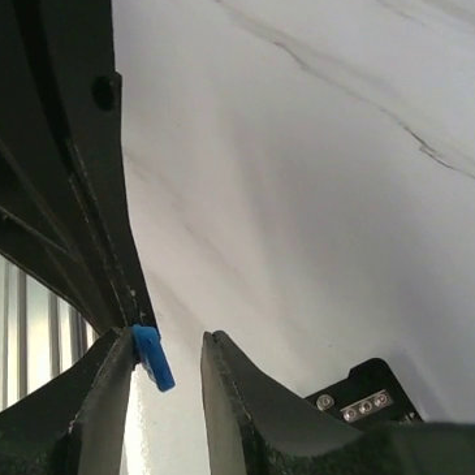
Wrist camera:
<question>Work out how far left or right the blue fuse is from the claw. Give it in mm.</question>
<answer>Left by 3 mm</answer>
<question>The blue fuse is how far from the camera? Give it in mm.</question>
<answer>154 mm</answer>
